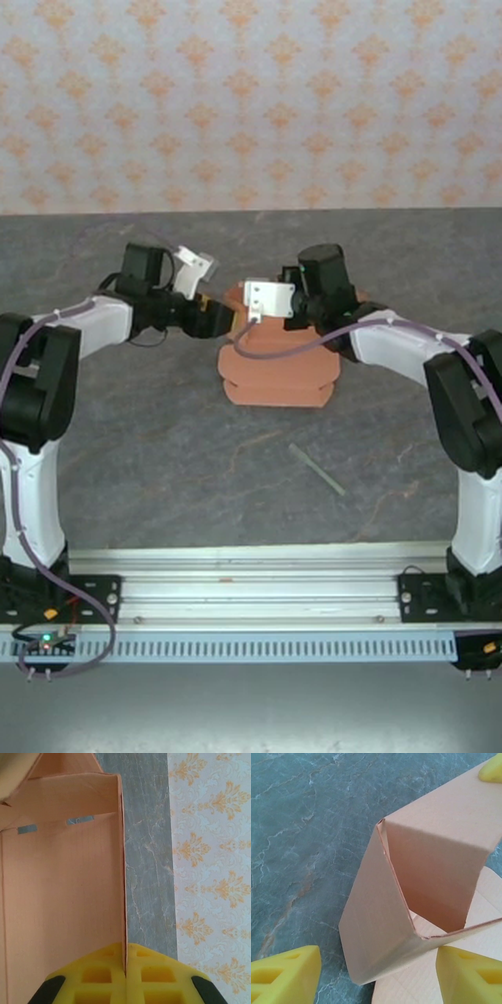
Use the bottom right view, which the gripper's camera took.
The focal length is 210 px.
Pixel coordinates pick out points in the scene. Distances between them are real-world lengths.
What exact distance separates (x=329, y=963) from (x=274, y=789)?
15.2cm

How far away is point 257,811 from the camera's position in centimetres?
16.4

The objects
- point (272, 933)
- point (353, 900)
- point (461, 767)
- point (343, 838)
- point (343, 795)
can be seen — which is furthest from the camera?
point (461, 767)

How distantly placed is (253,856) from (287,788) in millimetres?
75

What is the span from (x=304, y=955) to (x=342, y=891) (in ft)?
0.30

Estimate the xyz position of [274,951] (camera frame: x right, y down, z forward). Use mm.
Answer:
(-65, 47, 130)

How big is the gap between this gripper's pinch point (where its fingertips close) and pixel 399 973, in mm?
74

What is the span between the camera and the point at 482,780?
0.10 meters

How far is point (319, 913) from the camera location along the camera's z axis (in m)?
0.15

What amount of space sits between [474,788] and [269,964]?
0.369 ft

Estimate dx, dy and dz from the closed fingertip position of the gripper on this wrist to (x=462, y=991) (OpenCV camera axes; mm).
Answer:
(28, 2, -26)

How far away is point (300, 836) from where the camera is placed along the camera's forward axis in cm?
17.1

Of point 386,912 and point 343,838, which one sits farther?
point 343,838

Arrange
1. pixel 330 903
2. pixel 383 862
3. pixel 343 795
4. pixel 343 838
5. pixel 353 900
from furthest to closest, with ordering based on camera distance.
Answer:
pixel 343 795 > pixel 343 838 > pixel 330 903 > pixel 353 900 > pixel 383 862

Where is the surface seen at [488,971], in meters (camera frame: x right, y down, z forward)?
(0.039, 0.032, 0.071)

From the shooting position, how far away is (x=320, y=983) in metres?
0.13

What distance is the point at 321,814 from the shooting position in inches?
7.47

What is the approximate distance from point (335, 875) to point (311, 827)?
0.05 m

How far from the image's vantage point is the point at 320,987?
0.436 feet

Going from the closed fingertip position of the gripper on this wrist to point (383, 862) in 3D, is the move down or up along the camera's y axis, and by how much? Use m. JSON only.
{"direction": "up", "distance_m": 0.040}

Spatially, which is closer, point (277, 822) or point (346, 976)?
point (346, 976)

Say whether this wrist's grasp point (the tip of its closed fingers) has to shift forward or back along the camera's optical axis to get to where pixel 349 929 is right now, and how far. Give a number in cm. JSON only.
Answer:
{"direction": "forward", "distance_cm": 3.0}

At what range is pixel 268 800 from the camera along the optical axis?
17.2 cm

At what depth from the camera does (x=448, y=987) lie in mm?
81

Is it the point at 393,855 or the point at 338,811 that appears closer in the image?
the point at 393,855

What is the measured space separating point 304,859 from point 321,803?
6.4 cm

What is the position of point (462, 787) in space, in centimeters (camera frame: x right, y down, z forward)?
(4.0, -4.3, 9.6)
